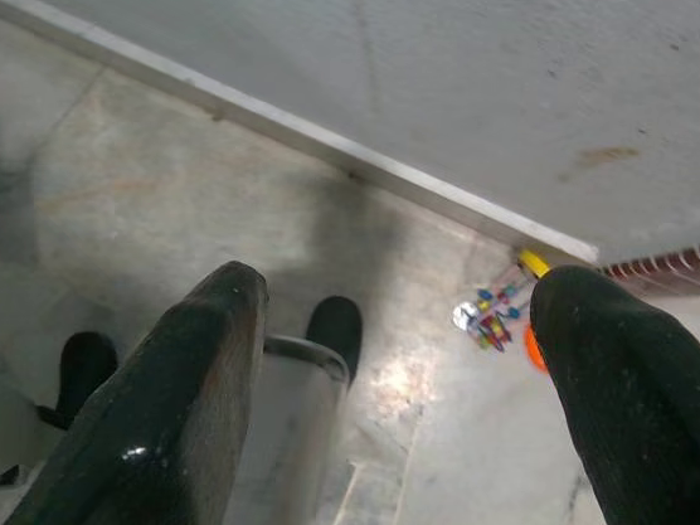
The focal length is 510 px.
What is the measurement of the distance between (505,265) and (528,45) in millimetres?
407

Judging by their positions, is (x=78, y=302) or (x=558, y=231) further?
(x=78, y=302)

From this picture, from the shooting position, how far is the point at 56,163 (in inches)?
28.08

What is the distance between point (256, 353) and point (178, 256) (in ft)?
2.05

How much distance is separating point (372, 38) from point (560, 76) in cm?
13.1

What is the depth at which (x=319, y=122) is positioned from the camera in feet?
1.89

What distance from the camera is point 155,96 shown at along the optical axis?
2.335ft

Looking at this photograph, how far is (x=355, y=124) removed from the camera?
528 millimetres

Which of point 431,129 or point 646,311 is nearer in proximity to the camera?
point 646,311

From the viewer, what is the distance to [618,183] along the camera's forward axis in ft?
1.29

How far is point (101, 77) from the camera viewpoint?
0.72 metres

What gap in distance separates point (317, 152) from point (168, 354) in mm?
604

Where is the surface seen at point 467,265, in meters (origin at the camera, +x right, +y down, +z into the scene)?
(0.154, 0.003, 0.667)

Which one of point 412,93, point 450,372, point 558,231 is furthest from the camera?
point 450,372

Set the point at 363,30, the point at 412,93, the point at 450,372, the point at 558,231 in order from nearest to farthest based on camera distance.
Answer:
the point at 363,30 → the point at 412,93 → the point at 558,231 → the point at 450,372

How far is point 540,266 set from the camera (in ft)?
2.02

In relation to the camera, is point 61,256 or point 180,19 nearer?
point 180,19

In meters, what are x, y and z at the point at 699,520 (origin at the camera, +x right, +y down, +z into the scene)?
(0.039, 0.029, 0.057)

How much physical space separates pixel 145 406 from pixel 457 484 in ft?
2.15

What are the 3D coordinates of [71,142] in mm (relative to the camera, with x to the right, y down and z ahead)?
(-385, -166, 714)

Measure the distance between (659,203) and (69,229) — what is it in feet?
2.27

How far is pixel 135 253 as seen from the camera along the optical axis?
69.0 centimetres

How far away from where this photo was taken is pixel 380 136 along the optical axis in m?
0.53
